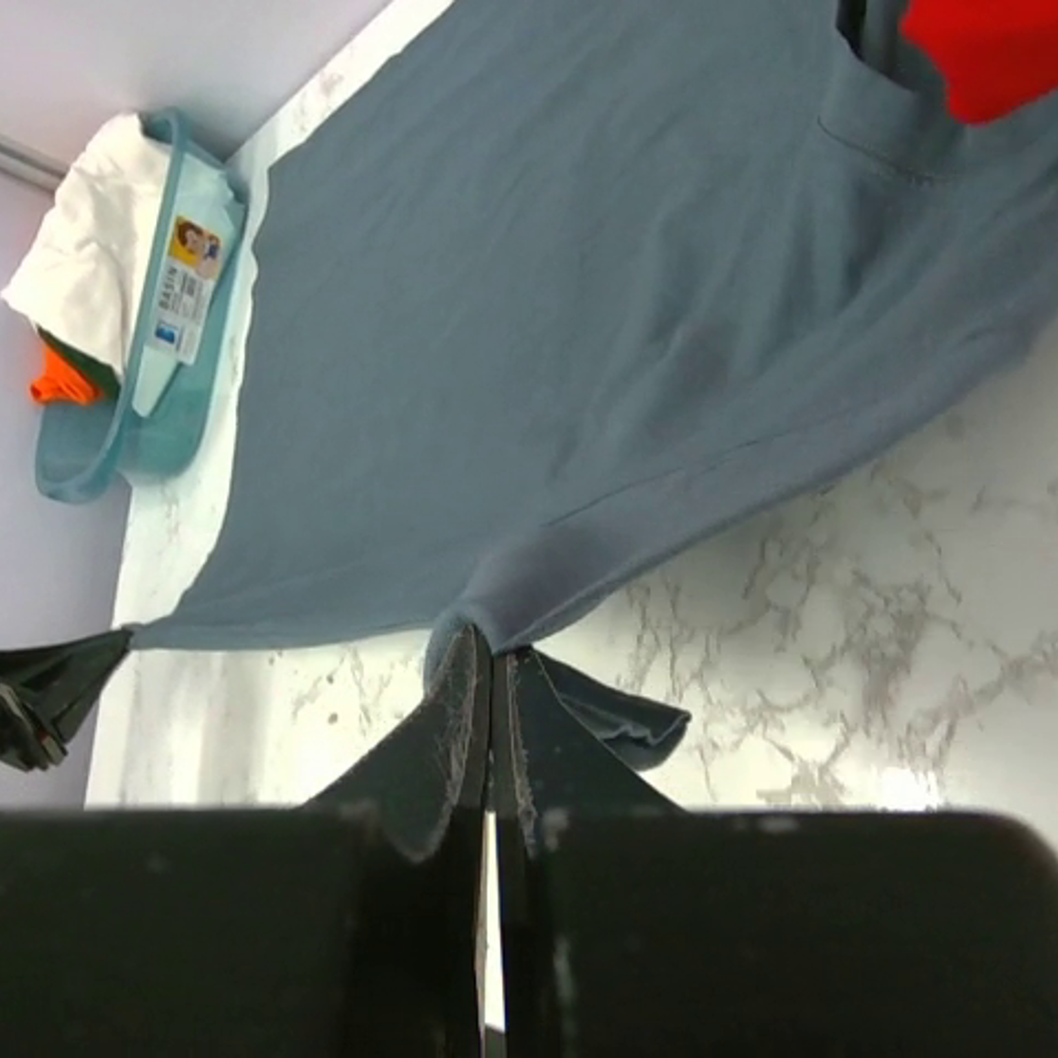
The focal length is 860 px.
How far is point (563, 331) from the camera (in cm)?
43.6
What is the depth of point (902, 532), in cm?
30.2
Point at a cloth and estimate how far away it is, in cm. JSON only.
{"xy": [1006, 54], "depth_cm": 19.9}
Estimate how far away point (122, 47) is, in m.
0.75
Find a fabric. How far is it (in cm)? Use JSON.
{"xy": [80, 276], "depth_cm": 86.2}
